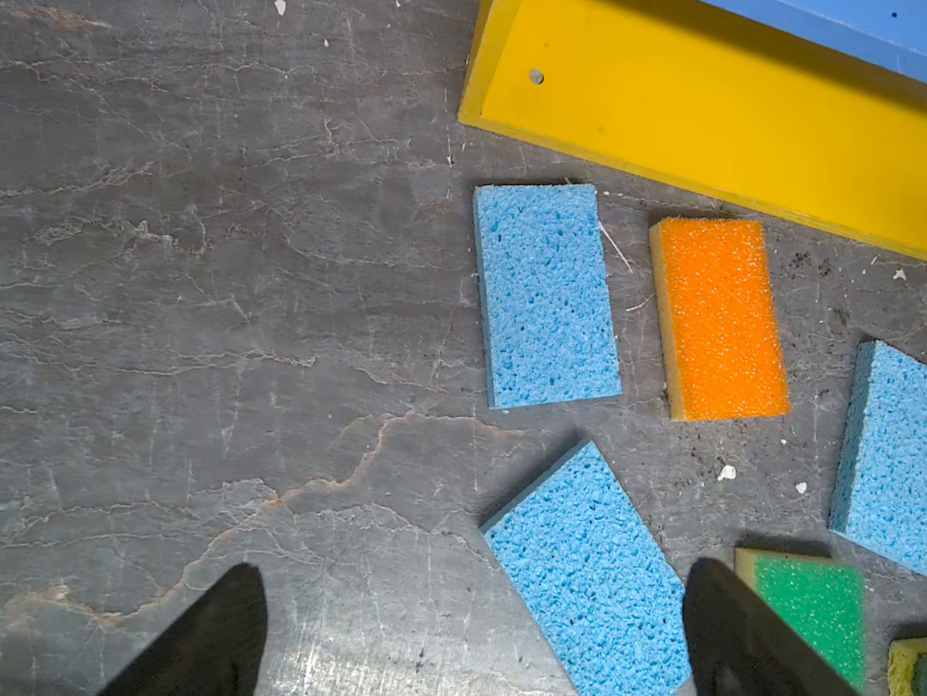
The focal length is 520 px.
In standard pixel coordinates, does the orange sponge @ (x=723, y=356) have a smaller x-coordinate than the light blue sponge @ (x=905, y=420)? yes
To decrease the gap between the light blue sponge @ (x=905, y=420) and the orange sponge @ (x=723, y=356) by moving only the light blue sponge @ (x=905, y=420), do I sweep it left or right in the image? left
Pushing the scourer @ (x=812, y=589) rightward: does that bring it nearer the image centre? no
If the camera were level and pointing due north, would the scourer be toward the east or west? east
